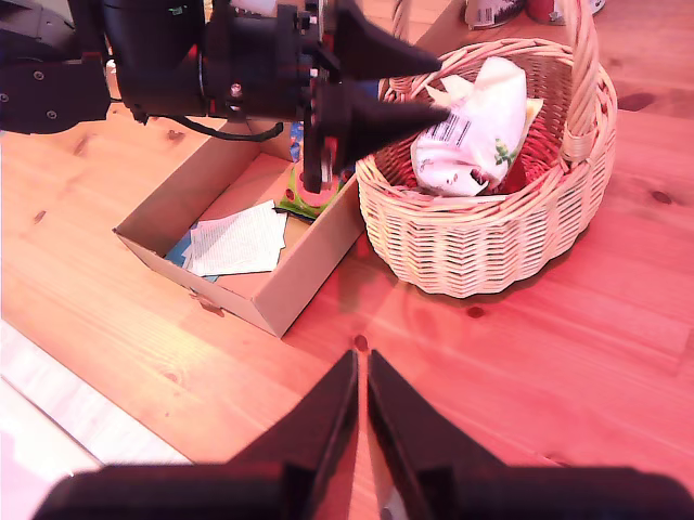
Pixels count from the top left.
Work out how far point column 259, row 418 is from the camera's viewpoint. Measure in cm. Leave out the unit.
40.6
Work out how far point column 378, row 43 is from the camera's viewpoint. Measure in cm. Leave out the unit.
32.1
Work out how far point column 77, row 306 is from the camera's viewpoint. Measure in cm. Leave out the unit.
53.0
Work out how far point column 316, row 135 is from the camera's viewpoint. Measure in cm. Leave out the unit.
28.1
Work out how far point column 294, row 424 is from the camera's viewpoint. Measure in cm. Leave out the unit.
9.1
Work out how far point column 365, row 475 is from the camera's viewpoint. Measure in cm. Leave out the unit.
36.2
